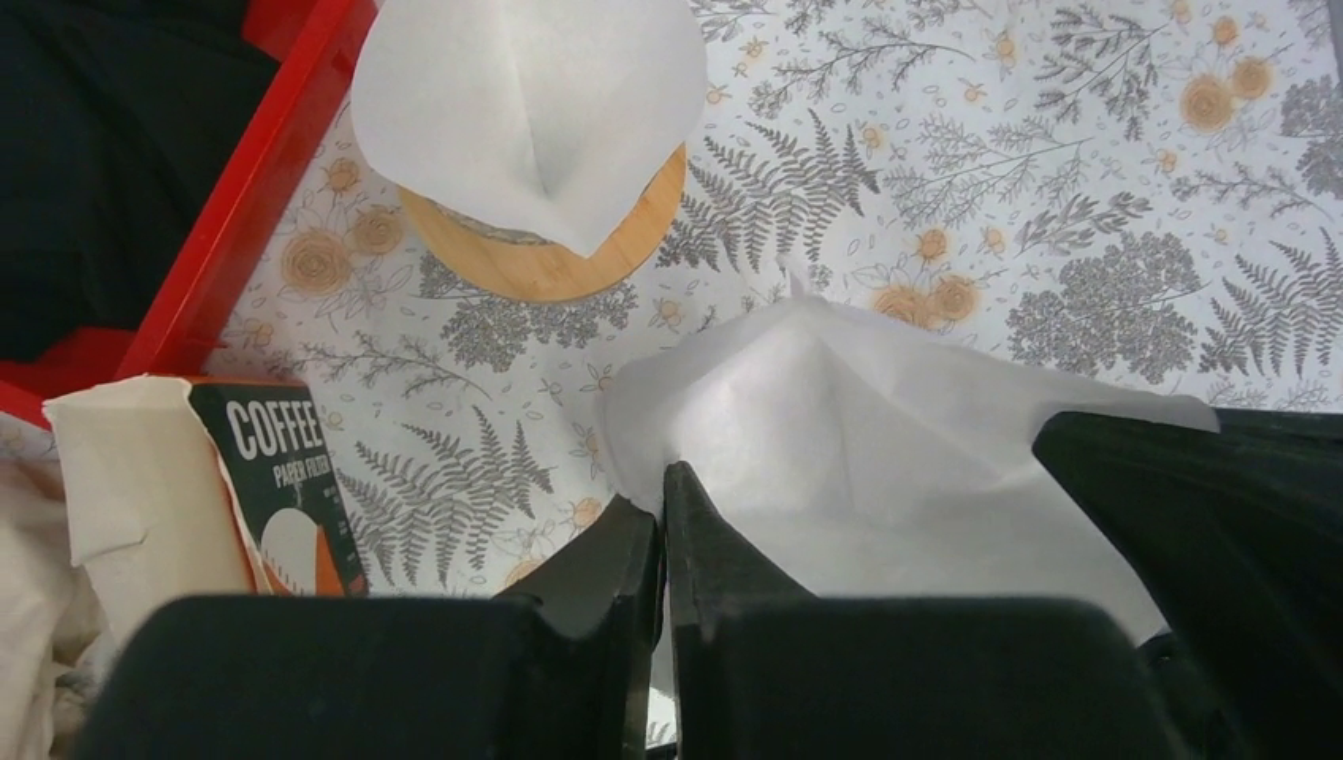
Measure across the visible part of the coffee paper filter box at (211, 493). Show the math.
Physical size ~ 12.4 cm
Edge pixels: (71, 522), (331, 469)
Apparent size = sqrt((331 - 71)**2 + (522 - 469)**2) = 265 px
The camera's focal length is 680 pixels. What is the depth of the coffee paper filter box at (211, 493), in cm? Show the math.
Depth = focal length * physical size / apparent size = 680 * 12.4 / 265 = 31.8 cm
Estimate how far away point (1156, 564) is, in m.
0.114
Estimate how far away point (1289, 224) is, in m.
0.487
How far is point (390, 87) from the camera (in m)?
0.199
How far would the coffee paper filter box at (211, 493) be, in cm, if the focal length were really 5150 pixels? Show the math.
Depth = focal length * physical size / apparent size = 5150 * 12.4 / 265 = 241.0 cm
